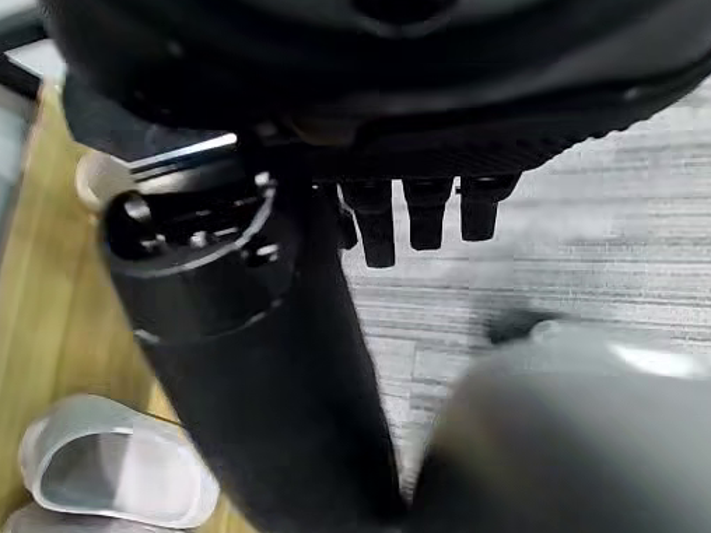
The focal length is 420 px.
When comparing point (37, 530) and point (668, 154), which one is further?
point (668, 154)

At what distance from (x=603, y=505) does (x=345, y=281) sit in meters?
0.079

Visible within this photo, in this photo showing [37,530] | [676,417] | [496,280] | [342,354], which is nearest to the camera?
[342,354]

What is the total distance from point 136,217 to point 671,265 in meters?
0.640

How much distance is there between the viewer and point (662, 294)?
527 millimetres

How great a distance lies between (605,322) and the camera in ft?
1.783

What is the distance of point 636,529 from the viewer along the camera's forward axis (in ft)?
0.283

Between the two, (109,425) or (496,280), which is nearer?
(109,425)

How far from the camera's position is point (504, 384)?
0.433 feet

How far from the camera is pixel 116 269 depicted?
69 mm

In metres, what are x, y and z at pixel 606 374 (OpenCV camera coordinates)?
(0.083, 0.035, 0.134)

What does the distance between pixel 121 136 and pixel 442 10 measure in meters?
0.051

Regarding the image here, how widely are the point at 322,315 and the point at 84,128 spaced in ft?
0.160

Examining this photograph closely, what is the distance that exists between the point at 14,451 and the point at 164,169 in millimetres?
560

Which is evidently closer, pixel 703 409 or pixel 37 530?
pixel 703 409

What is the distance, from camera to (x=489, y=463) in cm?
10.9

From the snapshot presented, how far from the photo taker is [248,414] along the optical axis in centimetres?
8.2

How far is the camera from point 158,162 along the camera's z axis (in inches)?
2.75

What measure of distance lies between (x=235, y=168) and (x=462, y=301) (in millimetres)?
584

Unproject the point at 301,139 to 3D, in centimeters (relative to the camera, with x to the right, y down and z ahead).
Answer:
(-0.8, -1.9, 6.4)

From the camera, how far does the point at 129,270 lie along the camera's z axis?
0.069 meters

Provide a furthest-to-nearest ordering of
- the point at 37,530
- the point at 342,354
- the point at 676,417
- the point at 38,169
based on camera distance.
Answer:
the point at 38,169 → the point at 37,530 → the point at 676,417 → the point at 342,354

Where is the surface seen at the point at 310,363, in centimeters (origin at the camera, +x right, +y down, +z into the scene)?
(-0.9, 1.9, 8.2)
